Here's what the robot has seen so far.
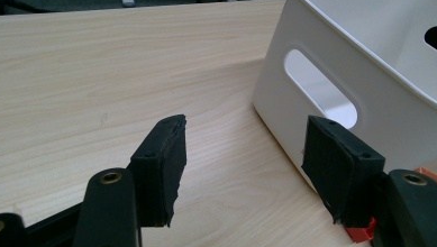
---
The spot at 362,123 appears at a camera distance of 17 centimetres.
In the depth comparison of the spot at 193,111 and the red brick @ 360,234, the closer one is the red brick @ 360,234.
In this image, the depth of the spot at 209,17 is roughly 43 centimetres.
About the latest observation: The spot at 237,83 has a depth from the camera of 33 centimetres.
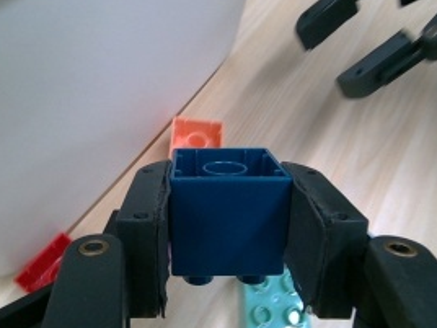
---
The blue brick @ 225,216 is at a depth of 9 centimetres.
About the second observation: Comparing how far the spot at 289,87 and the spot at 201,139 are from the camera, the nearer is the spot at 201,139.
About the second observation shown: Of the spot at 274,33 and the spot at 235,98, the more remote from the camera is the spot at 274,33.
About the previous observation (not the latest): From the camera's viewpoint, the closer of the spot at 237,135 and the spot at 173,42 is the spot at 237,135.
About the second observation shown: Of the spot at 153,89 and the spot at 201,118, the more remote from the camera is the spot at 201,118.
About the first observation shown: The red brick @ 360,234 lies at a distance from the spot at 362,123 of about 11 centimetres.
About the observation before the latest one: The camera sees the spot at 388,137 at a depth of 16 centimetres.
